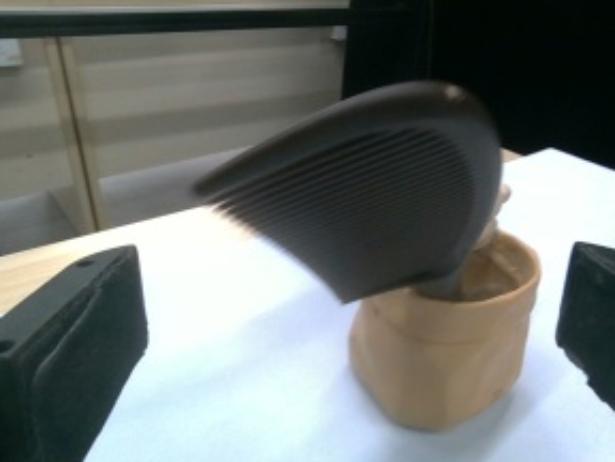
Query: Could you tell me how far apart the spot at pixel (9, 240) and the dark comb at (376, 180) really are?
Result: Approx. 1.599 m.
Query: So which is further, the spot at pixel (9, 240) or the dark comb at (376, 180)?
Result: The spot at pixel (9, 240).
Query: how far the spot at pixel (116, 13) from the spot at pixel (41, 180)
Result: Approx. 0.606 m.
